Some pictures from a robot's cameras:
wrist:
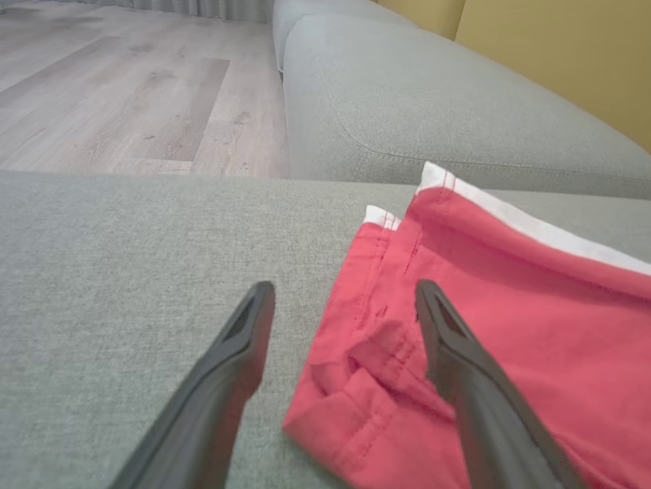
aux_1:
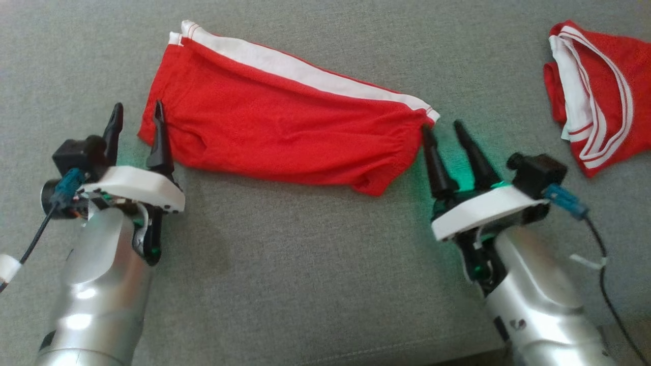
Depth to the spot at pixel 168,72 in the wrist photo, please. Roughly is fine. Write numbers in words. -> Sixty-five inches.
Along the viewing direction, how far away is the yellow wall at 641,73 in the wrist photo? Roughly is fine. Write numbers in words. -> Twenty-four inches.
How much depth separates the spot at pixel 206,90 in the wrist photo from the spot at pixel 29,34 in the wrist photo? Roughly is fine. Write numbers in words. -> Fifteen inches.
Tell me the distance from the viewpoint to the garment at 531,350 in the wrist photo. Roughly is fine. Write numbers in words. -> Five inches.
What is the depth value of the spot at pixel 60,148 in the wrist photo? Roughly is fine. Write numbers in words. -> Thirty-nine inches.
